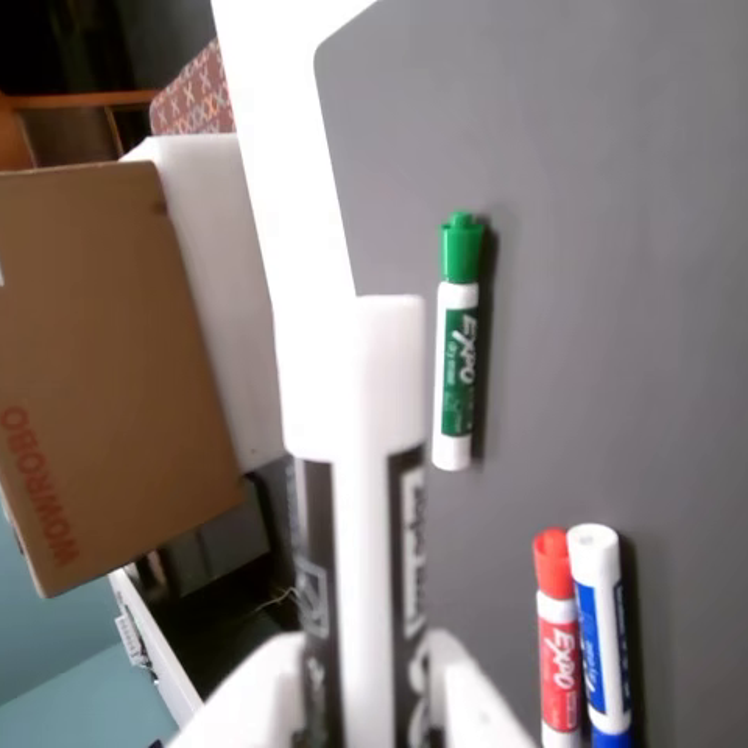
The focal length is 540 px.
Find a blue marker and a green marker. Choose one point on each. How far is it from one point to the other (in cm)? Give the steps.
Blue marker: pixel (600, 639), depth ~ 21.7 cm
Green marker: pixel (457, 345), depth ~ 23.9 cm
Difference in the image plane ~ 13.1 cm
Depth difference = 23.9 - 21.7 = 2.2 cm
Distance = sqrt(difference in the image plane**2 + depth difference**2) = sqrt(13.1**2 + 2.2**2) = 13.3 cm
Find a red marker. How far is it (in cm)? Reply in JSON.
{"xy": [553, 656], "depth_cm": 24.1}
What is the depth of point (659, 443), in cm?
19.2
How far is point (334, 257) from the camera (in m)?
0.330
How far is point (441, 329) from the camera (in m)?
0.241
